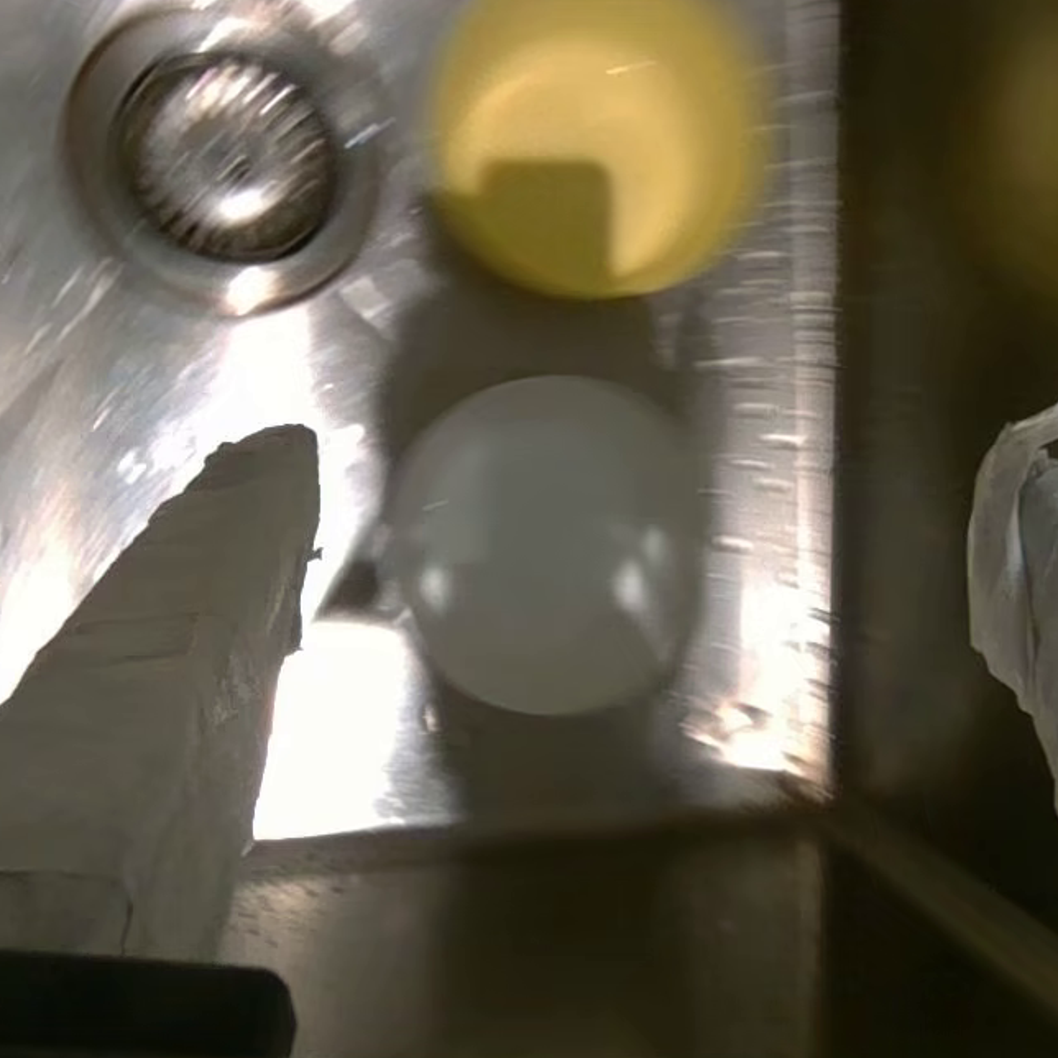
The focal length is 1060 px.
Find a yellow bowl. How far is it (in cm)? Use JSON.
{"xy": [600, 87], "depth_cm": 40.2}
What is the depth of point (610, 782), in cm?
41.7
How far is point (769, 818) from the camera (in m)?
0.426
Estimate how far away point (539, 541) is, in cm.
40.7
